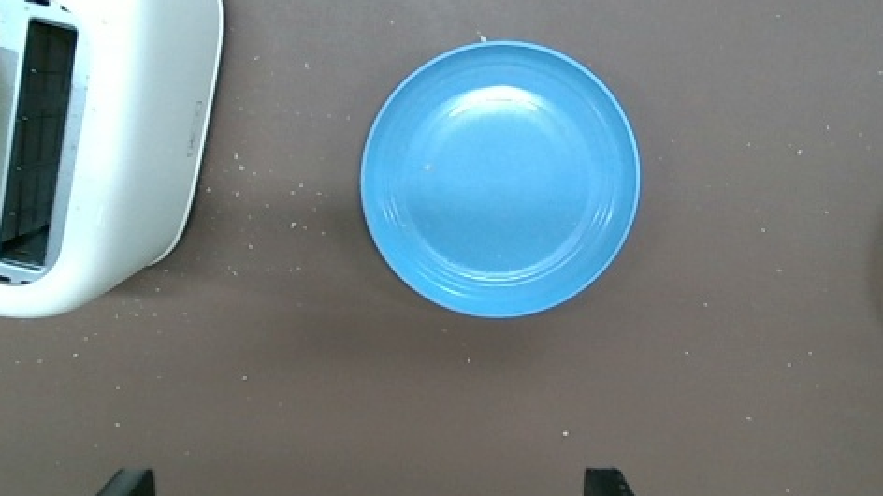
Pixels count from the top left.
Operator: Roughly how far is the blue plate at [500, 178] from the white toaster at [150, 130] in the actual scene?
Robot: 24.7 centimetres
